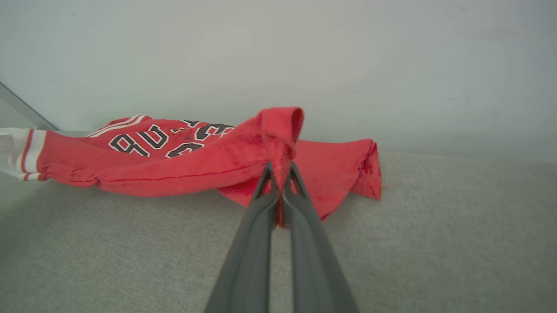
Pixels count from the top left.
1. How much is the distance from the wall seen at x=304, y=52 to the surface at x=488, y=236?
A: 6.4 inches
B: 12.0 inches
B
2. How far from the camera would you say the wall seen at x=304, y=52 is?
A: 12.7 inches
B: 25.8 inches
A
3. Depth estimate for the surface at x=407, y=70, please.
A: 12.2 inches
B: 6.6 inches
A
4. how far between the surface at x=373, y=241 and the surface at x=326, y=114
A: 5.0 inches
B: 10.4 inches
B
